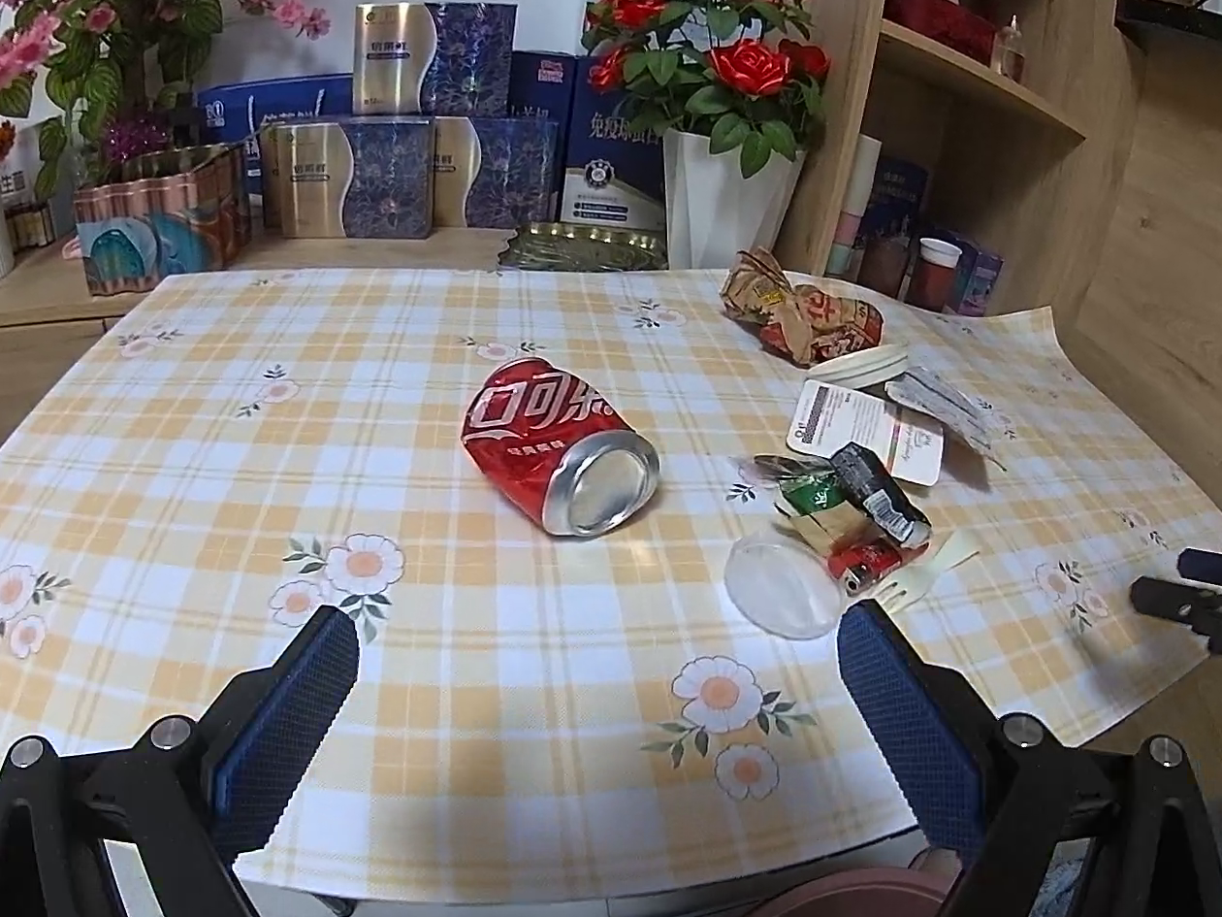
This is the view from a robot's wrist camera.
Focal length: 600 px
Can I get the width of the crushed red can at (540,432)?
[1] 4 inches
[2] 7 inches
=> 1
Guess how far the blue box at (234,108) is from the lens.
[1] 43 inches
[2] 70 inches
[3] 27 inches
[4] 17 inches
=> 3
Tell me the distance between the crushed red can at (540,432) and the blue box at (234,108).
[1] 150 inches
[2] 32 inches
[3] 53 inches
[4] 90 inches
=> 2
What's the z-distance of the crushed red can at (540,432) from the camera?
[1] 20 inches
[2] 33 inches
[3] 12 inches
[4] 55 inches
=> 3
